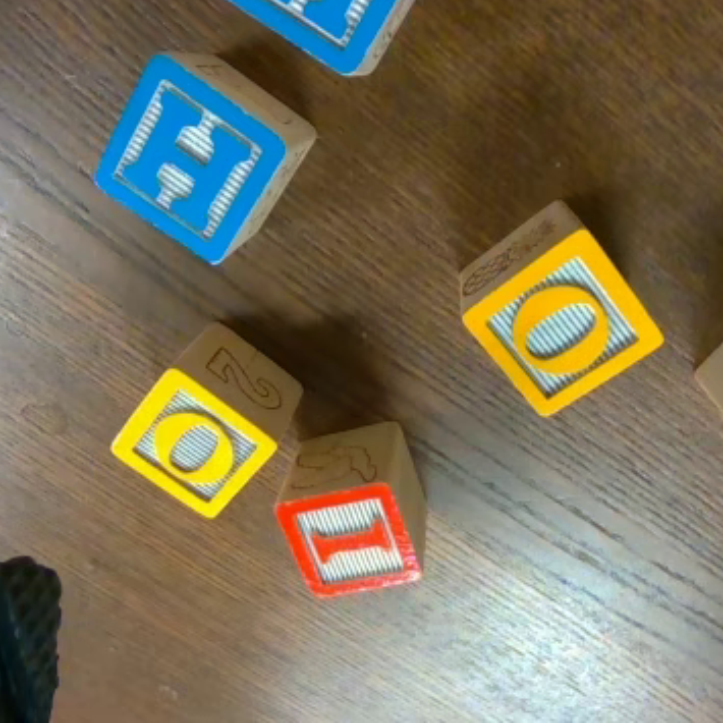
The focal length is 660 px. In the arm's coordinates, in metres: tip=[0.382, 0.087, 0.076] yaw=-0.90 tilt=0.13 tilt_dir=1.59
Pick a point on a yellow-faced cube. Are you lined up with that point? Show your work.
Yellow-faced cube: at (557, 318)
Going straight down, the gripper lands at: (414, 369)
Error right in the image ≈ 0.029 m
Error up in the image ≈ 0.025 m
Image right, in the arm's axes = (cos(yaw), sin(yaw)) = (cos(-0.90), sin(-0.90)) = (0.622, -0.783)
Image up, in the arm's axes = (-sin(yaw), cos(yaw)) = (0.783, 0.622)
Move = error right · image right + error up · image up = 0.029 · (0.622, -0.783) + 0.025 · (0.783, 0.622) = (0.038, -0.007) m
Goal = tip + move = (0.382, 0.087) + (0.038, -0.007) = (0.420, 0.080) m
Length of the move = √(0.038² + (-0.007)²) = 0.039 m
Lined up (within 0.02 m)? 0.039 ≥ 0.02, so no
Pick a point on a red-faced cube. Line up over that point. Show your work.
Red-faced cube: at (353, 508)
Going straight down, the gripper lands at: (414, 369)
Error right in the image ≈ -0.012 m
Error up in the image ≈ -0.023 m
Image right, in the arm's axes = (cos(yaw), sin(yaw)) = (cos(-0.90), sin(-0.90)) = (0.622, -0.783)
Image up, in the arm's axes = (-sin(yaw), cos(yaw)) = (0.783, 0.622)
Move = error right · image right + error up · image up = -0.012 · (0.622, -0.783) + (-0.023) · (0.783, 0.622) = (-0.025, -0.005) m
Goal = tip + move = (0.382, 0.087) + (-0.025, -0.005) = (0.357, 0.082) m
Length of the move = √((-0.025)² + (-0.005)²) = 0.025 m
Lined up already (within 0.02 m)? 0.025 ≥ 0.02, so no
